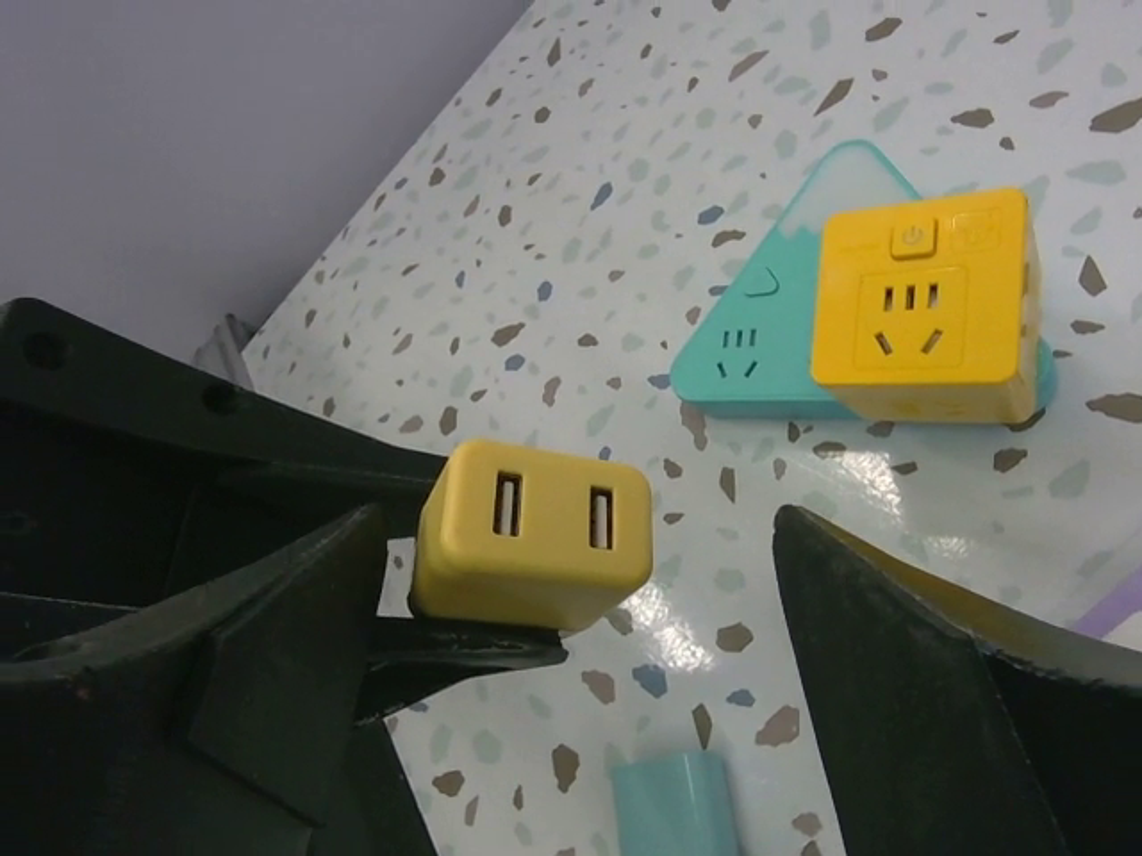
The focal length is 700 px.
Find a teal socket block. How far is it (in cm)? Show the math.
Pixel: (671, 801)
Endpoints: (617, 815), (731, 801)
Size in pixels = sqrt((731 - 617)^2 + (815 - 801)^2) = 115 px
Real size ≈ 4.3 cm
Distance from the camera = focal length * real size / size in pixels = 700 * 4.3 / 115 = 26.2 cm
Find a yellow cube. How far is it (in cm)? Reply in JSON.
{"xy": [925, 330], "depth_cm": 20.7}
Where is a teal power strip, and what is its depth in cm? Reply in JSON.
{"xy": [743, 364], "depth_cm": 30.6}
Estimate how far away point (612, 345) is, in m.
0.40
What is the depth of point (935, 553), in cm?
26.5
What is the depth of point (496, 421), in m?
0.42
